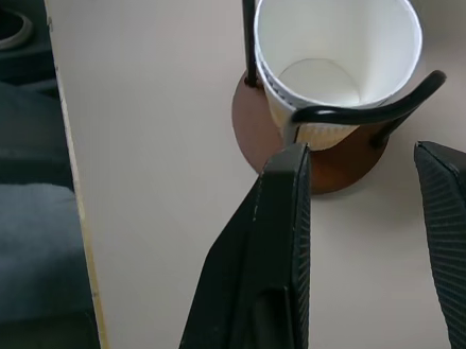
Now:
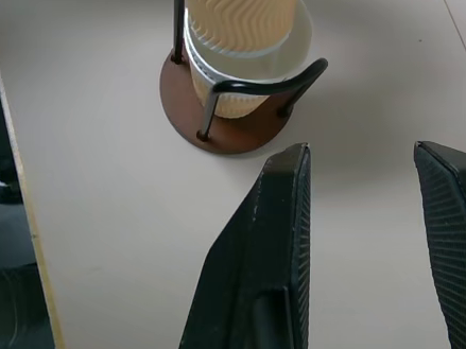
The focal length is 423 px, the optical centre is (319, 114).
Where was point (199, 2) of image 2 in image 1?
moved
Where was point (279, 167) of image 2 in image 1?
on the gripper
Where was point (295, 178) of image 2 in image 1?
on the gripper
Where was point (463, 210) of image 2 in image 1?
on the gripper
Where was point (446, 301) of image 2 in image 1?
on the gripper
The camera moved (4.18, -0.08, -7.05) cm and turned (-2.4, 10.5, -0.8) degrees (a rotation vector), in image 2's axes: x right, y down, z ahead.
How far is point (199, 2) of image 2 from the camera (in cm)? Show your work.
In image 1: it moved, so can't triangulate
Depth by eye ~ 20.2 cm
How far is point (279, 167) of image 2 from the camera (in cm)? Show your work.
In image 1: it moves with the camera, so can't triangulate
Depth by eye ~ 8.2 cm
